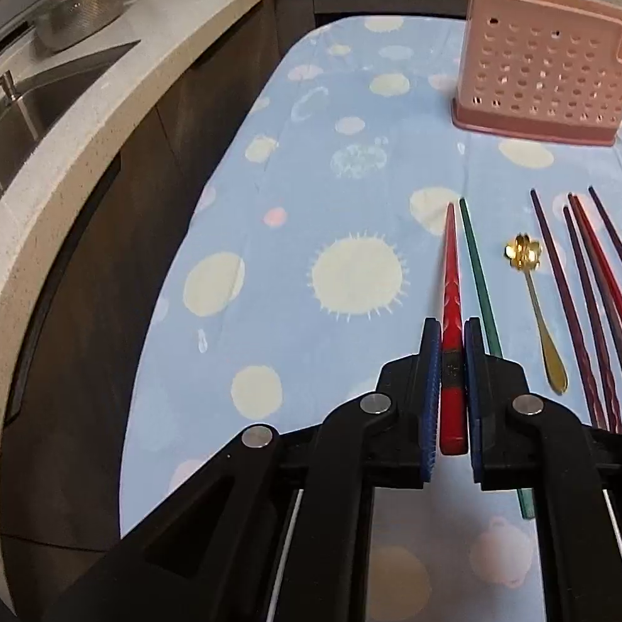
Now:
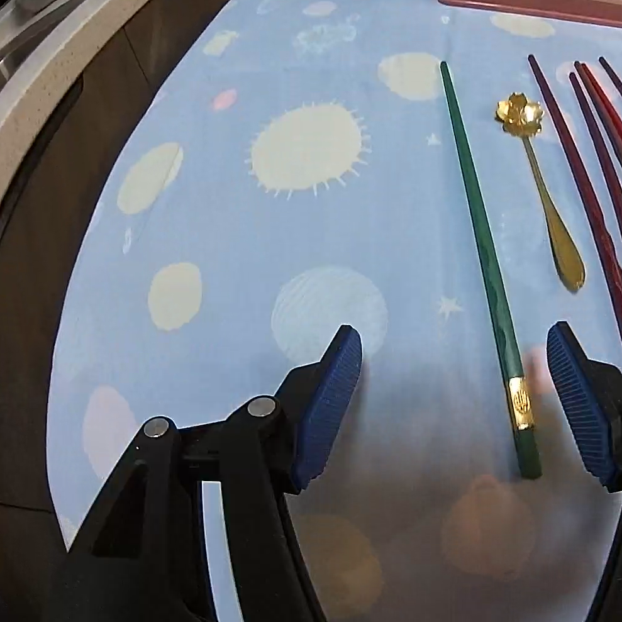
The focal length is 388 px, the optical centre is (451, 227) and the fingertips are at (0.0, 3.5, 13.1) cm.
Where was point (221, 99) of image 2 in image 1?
[272, 216]
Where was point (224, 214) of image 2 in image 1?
[293, 329]
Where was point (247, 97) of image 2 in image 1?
[296, 217]
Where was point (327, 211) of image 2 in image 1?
[380, 334]
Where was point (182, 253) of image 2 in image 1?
[258, 358]
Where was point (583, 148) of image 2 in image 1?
[570, 278]
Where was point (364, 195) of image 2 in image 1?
[408, 323]
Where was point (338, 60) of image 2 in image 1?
[373, 187]
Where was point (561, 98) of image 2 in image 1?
[555, 231]
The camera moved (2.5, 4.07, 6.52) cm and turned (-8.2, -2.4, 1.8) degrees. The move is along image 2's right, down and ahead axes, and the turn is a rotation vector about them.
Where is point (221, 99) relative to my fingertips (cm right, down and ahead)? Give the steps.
Same point in image 1: (272, 216)
Lens distortion: too large to triangulate
Depth ~ 21.6 cm
Right of the camera ~ -15.4 cm
Down from the camera ~ -8.6 cm
Offset = (right, down, depth) - fingertips = (-15.4, -8.6, 21.6) - (0.0, 3.5, 13.1) = (-15.4, -12.1, 8.5) cm
Would the fingertips close on that exact spot? no
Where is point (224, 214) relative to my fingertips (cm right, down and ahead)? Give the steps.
Same point in image 1: (293, 329)
Lens distortion: too large to triangulate
Depth ~ 17.0 cm
Right of the camera ~ -11.4 cm
Down from the camera ~ -0.7 cm
Offset = (right, down, depth) - fingertips = (-11.4, -0.7, 17.0) - (0.0, 3.5, 13.1) = (-11.4, -4.2, 3.9) cm
Would the fingertips close on that exact spot? no
